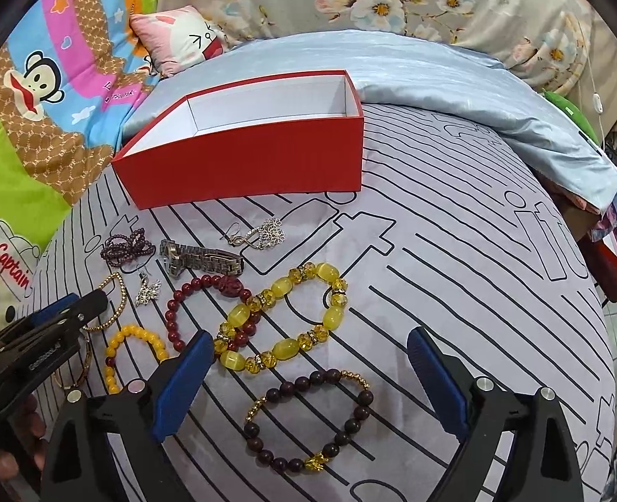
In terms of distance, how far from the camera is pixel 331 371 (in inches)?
4.59

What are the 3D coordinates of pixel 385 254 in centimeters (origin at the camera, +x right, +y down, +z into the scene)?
(5.0, 0.2, 16.2)

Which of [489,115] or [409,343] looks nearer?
[409,343]

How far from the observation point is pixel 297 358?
129 millimetres

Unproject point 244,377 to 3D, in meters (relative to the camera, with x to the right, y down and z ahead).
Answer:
(-0.035, 0.068, 0.124)

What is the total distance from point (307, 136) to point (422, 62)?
57.3 cm

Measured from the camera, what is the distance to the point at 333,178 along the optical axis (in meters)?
0.19

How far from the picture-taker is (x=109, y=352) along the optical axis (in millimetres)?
129

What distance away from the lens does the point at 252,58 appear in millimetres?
551

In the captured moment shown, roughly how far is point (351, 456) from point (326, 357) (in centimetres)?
5.6

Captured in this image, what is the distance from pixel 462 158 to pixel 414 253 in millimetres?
155

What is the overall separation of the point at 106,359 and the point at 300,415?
14.0 cm

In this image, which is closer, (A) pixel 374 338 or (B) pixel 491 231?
(A) pixel 374 338

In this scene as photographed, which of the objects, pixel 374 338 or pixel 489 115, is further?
pixel 489 115

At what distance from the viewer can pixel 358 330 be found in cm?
13.4

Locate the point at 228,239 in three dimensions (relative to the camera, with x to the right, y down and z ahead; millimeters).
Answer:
(-60, -9, 182)

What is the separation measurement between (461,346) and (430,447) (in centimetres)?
5.9

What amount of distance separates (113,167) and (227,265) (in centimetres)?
16.0

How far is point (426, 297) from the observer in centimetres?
14.0

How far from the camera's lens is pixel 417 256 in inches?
6.21

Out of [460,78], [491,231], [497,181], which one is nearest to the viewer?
[491,231]

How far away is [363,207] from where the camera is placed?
19.1 cm

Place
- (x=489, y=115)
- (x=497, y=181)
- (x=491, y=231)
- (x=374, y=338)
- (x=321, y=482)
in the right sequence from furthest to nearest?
(x=489, y=115) → (x=497, y=181) → (x=491, y=231) → (x=374, y=338) → (x=321, y=482)
